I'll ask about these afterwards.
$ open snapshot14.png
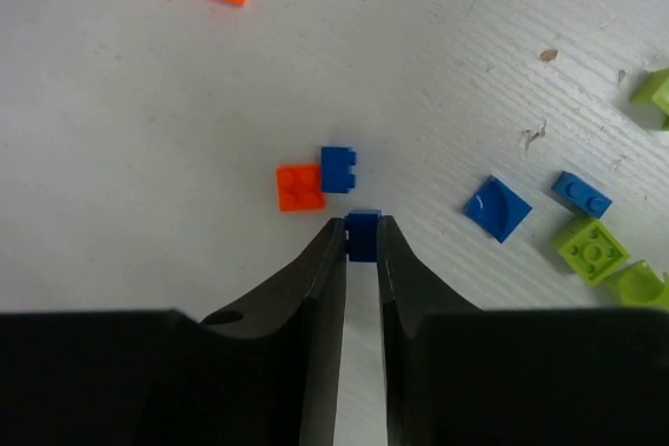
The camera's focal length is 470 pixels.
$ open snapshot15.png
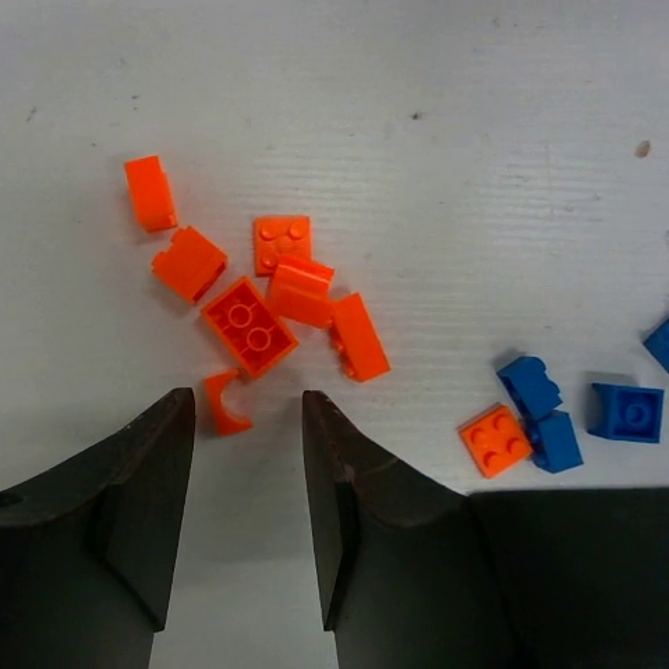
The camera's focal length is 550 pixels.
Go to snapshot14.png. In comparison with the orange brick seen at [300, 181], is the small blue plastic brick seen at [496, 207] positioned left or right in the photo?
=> right
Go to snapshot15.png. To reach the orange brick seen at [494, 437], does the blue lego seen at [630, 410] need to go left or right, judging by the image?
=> left
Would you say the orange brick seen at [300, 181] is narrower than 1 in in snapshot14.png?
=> yep
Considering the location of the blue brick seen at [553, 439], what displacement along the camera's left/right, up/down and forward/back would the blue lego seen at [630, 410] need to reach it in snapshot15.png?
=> left by 0.9 in, then down by 0.3 in, then back by 0.1 in
